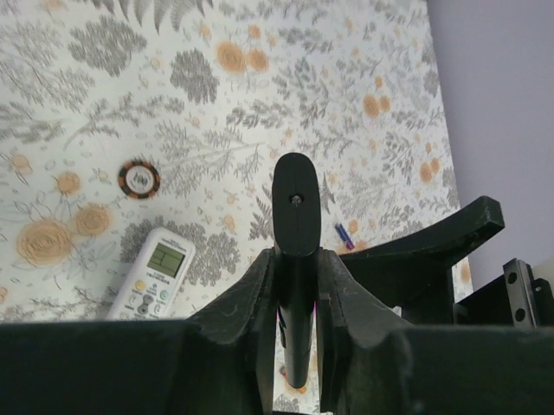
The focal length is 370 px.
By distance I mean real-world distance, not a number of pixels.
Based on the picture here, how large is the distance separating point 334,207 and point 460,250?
349mm

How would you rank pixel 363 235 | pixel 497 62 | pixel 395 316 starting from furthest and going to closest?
pixel 497 62
pixel 363 235
pixel 395 316

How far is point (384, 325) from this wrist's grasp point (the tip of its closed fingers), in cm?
7.6

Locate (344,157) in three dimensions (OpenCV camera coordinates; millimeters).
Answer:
(104, -76, 565)

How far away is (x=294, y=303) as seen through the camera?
12.0 cm

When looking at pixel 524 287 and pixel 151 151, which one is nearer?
pixel 524 287

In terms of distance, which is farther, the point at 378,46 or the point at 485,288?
the point at 378,46

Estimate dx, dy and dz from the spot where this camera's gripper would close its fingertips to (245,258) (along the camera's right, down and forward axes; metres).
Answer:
(-0.047, 0.041, 0.300)

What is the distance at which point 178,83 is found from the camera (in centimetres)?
42.1

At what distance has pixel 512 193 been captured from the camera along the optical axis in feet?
2.295

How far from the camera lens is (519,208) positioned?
0.691m

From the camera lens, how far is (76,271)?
1.137 ft

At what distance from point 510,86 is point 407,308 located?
0.646m

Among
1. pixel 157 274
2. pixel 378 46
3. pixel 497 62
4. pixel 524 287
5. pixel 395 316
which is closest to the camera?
pixel 395 316

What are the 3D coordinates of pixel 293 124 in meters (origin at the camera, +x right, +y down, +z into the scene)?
(0.023, -0.114, 0.513)

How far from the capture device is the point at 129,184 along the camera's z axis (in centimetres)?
37.8

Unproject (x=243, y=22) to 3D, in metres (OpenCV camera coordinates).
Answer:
(-0.042, -0.237, 0.481)

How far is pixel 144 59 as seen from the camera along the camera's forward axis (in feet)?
1.320

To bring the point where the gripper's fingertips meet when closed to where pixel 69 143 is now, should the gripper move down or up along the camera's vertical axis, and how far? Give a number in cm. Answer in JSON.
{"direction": "up", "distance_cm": 7.9}

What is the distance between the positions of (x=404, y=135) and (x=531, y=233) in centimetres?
31.7

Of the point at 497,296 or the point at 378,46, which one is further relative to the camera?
the point at 378,46

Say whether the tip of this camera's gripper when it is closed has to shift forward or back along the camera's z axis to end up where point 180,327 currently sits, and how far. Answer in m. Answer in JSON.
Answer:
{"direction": "back", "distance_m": 0.113}

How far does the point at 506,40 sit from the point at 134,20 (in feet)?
2.149

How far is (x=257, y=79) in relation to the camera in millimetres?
485

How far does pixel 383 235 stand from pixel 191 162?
341mm

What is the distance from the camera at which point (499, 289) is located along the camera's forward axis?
18.5cm

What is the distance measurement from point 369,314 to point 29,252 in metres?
0.338
